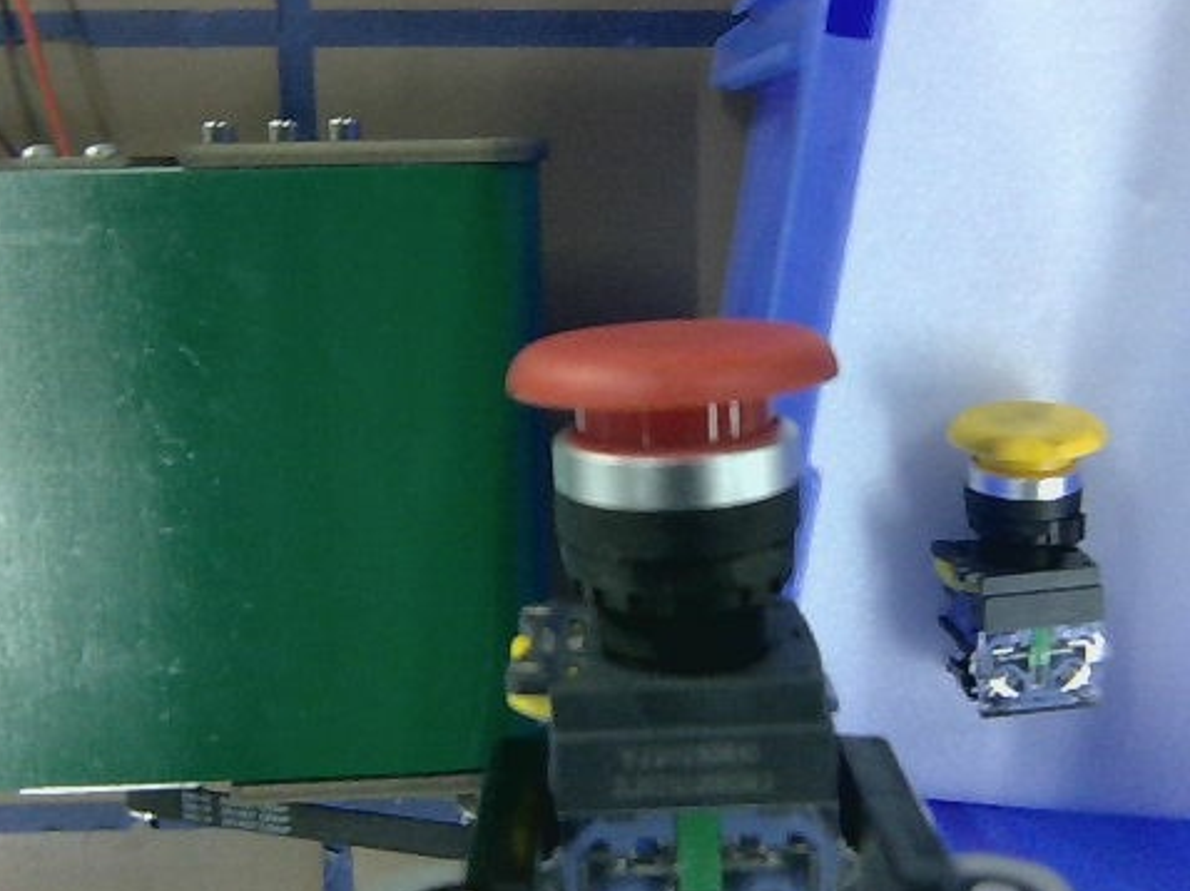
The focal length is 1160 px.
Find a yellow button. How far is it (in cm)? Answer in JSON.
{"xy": [1031, 439], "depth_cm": 29.0}
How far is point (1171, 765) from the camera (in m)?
0.35
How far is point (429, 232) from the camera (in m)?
0.26
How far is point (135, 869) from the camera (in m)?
0.37
